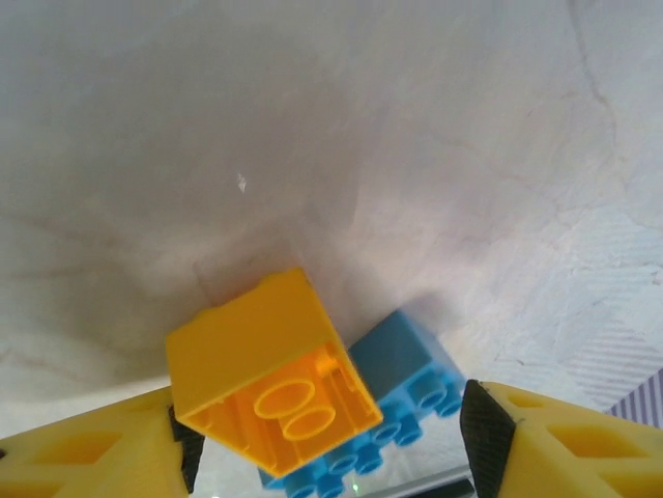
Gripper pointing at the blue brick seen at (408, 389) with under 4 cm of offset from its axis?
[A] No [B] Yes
B
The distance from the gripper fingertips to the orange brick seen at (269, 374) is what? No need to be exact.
2 cm
